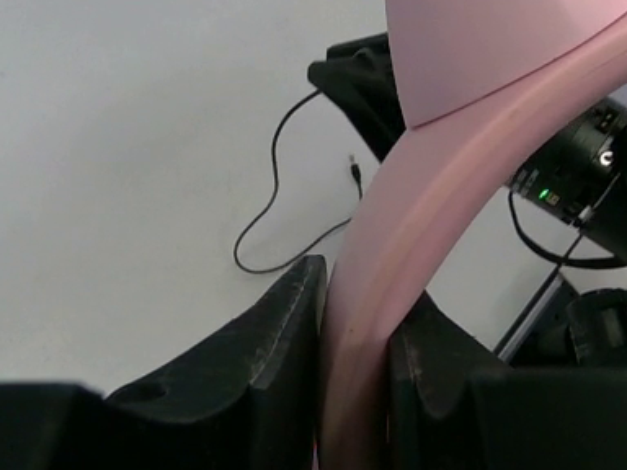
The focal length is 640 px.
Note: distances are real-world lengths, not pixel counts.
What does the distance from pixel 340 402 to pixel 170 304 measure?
0.454 meters

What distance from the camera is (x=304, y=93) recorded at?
680 millimetres

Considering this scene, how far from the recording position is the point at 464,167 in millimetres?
89

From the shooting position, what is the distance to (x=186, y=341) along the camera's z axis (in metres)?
0.533

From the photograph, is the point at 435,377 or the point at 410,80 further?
the point at 410,80

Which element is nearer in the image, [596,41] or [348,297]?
[596,41]

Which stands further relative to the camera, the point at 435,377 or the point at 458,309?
the point at 458,309

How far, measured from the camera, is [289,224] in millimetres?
611

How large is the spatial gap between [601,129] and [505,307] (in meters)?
0.461

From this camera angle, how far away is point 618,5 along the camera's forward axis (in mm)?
80

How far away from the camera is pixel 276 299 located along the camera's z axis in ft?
0.382

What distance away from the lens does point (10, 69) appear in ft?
1.850

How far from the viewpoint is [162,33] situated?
0.639 m

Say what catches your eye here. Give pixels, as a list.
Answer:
- band (387, 212)

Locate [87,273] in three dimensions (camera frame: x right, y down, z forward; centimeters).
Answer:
(-17.6, 2.9, 52.4)

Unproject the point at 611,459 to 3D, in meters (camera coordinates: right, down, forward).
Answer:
(0.015, 0.011, 0.031)

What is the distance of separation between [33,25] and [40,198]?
0.563ft

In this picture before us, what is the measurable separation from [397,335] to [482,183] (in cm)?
2.6
